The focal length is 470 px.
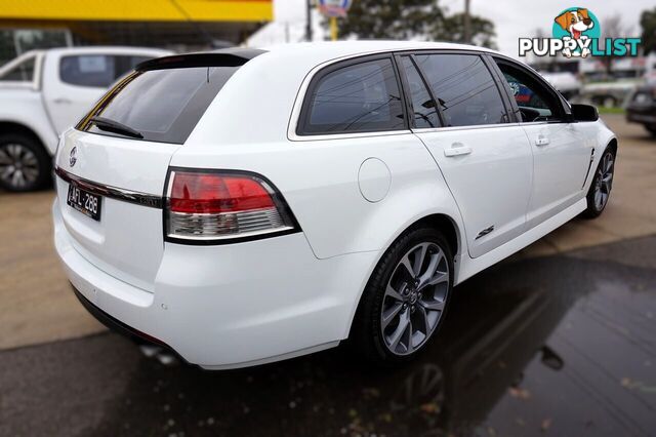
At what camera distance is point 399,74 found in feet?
7.40

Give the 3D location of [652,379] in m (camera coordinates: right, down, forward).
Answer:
(1.47, 0.73, 2.12)

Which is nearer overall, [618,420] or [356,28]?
[618,420]

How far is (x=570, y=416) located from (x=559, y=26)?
4.99 ft

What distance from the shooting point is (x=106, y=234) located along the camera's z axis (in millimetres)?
1963

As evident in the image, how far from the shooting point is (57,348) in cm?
267

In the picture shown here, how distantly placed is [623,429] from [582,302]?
3.68 ft

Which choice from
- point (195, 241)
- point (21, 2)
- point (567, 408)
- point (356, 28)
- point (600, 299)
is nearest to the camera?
point (195, 241)

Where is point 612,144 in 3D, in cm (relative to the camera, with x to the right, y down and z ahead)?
(131, -34, 215)

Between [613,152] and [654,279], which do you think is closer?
[613,152]

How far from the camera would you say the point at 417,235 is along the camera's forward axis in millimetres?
2174

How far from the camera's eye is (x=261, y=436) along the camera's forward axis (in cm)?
197

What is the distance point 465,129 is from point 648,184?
5.74ft

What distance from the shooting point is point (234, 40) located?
2278cm

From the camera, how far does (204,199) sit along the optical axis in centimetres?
165

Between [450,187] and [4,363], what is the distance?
2.54 m

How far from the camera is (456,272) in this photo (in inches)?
99.5

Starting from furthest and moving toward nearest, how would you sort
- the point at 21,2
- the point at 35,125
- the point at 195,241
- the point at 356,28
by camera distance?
the point at 356,28, the point at 21,2, the point at 35,125, the point at 195,241

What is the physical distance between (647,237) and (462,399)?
2.68m

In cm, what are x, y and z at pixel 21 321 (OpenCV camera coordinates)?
(-196, 66, 298)

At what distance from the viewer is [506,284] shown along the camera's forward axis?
10.3ft

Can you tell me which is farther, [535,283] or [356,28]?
[356,28]

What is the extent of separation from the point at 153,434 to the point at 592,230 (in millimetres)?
3045
